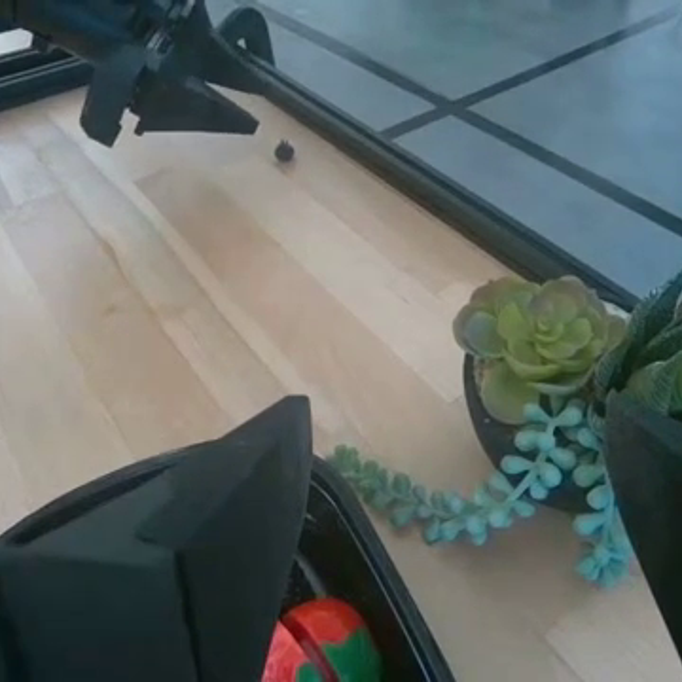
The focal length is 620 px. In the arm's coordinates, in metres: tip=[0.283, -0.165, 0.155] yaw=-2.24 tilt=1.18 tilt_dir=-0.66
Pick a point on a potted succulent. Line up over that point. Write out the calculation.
Potted succulent: at (559, 351)
Spot straight below the gripper: below the image
Offset right in the image ≈ 0.048 m
Offset up in the image ≈ 0.104 m
Image right, in the arm's axes = (cos(yaw), sin(yaw)) = (cos(-2.24), sin(-2.24)) = (-0.620, -0.784)
Image up, in the arm's axes = (-sin(yaw), cos(yaw)) = (0.784, -0.620)
Move = offset right × image right + offset up × image up = 0.048 × (-0.620, -0.784) + 0.104 × (0.784, -0.620) = (0.052, -0.102) m
New position = tip + move = (0.283, -0.165) + (0.052, -0.102) = (0.335, -0.267) m
Length of the move = √(0.052² + (-0.102)²) = 0.114 m
Already lined up (within 0.02 m)? 0.114 ≥ 0.02, so no
